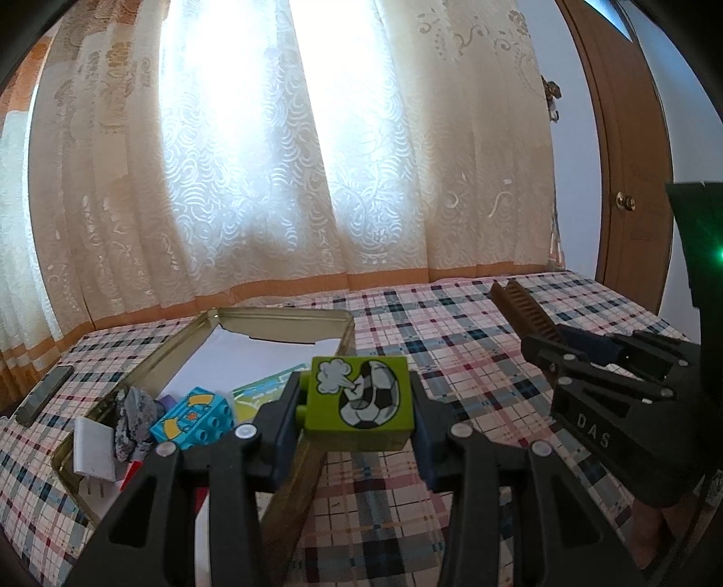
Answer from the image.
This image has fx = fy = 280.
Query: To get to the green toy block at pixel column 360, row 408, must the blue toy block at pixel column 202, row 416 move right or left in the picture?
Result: right
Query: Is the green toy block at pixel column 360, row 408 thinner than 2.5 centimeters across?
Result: no
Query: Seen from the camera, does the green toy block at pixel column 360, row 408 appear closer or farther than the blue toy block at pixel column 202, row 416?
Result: closer
